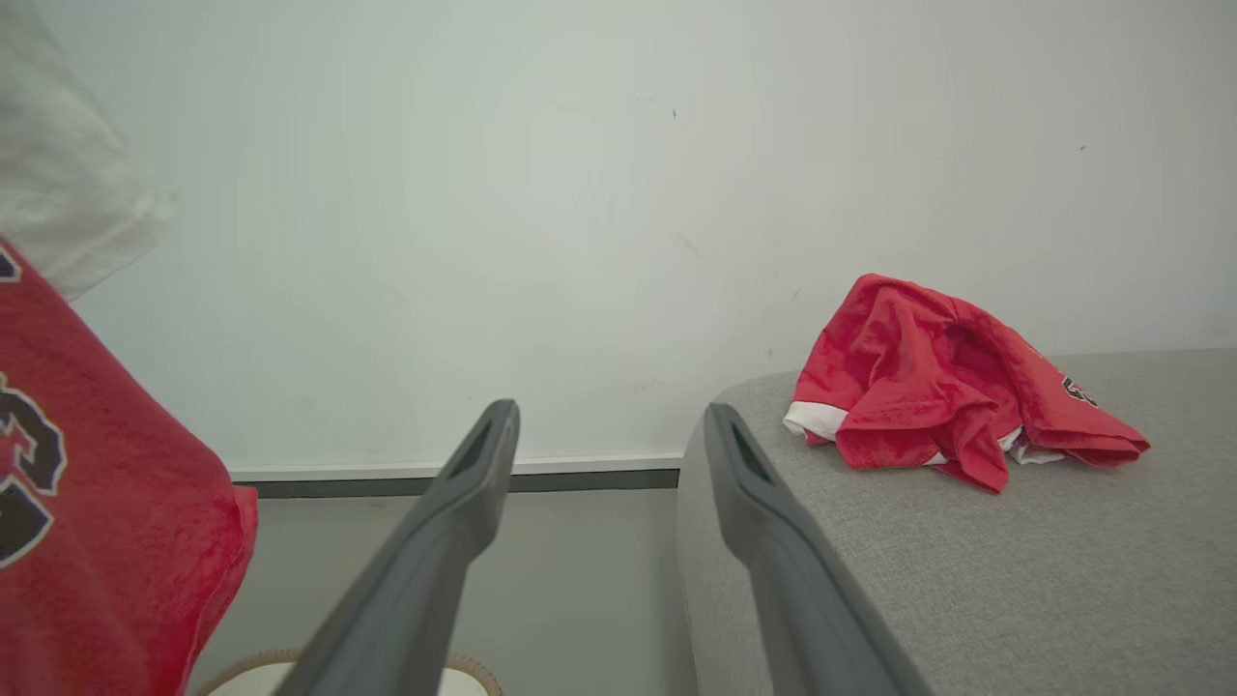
Q: Would a 200 mm slot accommodate the clothing at [930, 390] widthwise? Return a boolean.
A: True
